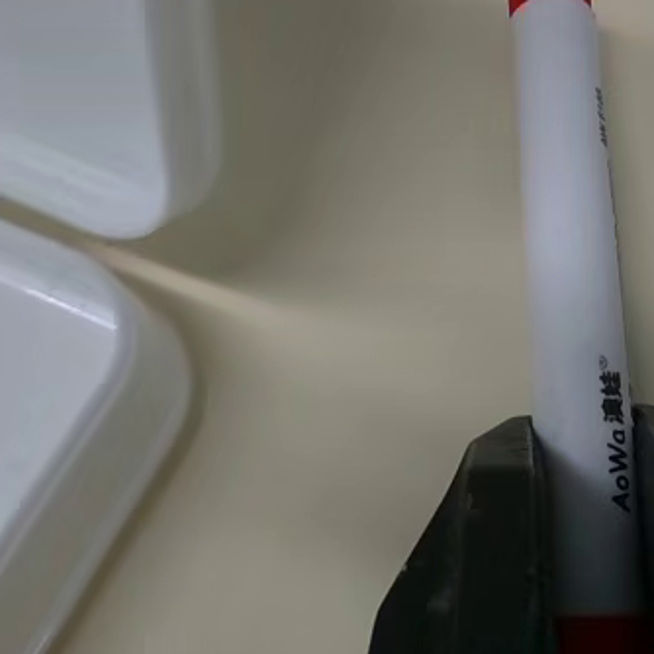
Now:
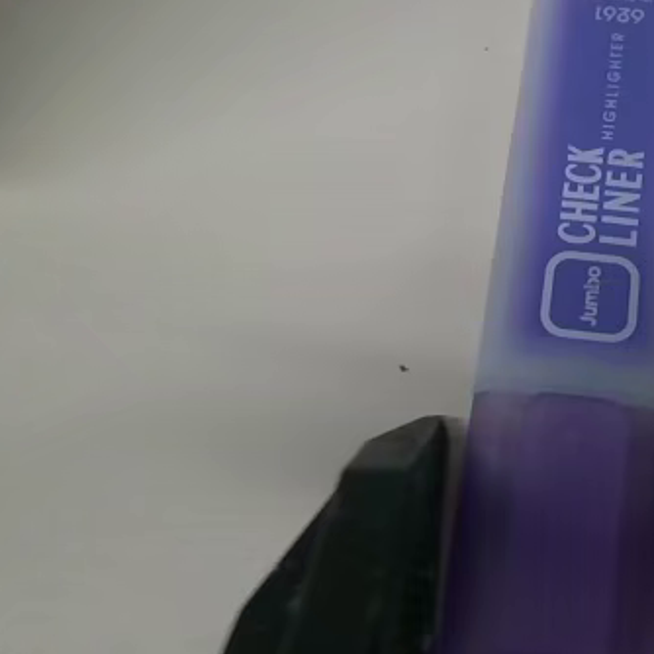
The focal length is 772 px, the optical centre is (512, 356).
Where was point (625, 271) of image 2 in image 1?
out of view
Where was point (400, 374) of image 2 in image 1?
out of view
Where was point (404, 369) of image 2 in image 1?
out of view
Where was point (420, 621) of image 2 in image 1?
on the gripper
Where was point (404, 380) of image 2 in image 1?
out of view
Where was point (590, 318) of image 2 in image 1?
out of view
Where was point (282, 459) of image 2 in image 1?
out of view
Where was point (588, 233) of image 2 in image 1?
out of view
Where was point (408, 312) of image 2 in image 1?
out of view
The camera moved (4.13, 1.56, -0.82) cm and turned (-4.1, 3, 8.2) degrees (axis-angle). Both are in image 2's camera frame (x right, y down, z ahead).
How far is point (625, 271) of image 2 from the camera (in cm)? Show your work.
In image 1: out of view, so can't triangulate
Estimated depth ≈ 9.6 cm
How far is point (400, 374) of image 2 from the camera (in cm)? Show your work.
In image 1: out of view, so can't triangulate
Estimated depth ≈ 11.2 cm
